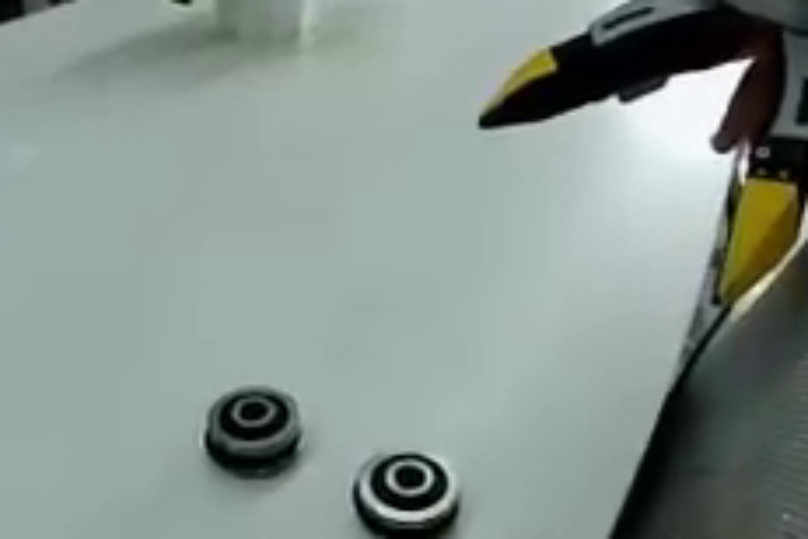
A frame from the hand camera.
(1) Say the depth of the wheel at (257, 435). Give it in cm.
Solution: The wheel at (257, 435) sits about 31.9 cm away.
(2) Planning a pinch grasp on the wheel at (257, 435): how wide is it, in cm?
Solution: I'd estimate 4.3 cm.
